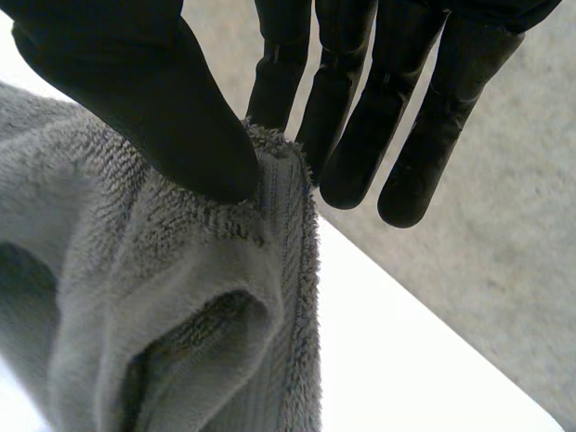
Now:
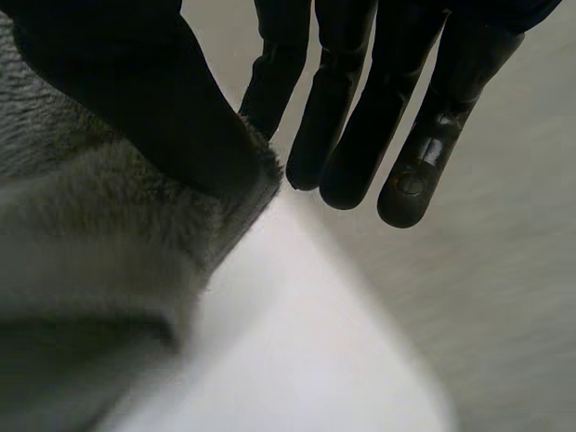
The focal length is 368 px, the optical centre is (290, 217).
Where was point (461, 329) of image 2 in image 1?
[563, 333]
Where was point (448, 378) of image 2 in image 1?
[564, 387]
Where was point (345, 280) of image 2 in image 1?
[432, 307]
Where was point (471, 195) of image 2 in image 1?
[536, 204]
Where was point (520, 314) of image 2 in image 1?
out of view
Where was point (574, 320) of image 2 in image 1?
out of view
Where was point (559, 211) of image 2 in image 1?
out of view
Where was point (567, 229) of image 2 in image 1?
out of view
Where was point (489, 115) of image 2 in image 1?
[533, 131]
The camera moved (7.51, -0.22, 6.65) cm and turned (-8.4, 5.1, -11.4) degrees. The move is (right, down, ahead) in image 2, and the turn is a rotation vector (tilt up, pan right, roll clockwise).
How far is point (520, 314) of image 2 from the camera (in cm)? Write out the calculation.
In image 1: out of view, so can't triangulate
Depth: about 52.5 cm
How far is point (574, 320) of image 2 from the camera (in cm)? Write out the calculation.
In image 1: out of view, so can't triangulate
Depth: about 49.9 cm
